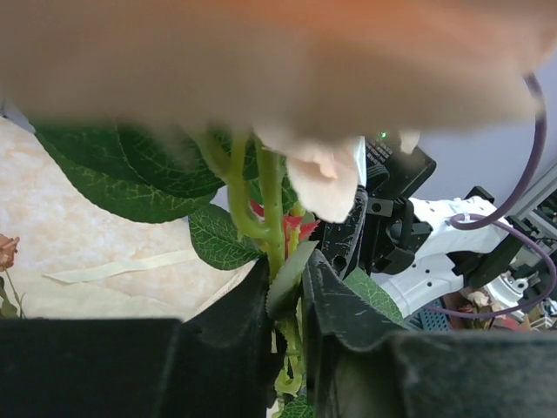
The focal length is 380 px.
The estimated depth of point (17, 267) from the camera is 53.9 cm.
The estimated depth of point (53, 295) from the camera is 53.5 cm.
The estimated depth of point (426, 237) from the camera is 37.9 cm.
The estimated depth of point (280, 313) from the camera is 11.4 cm.
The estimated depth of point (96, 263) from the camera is 61.2 cm.
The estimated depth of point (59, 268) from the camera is 57.0 cm.
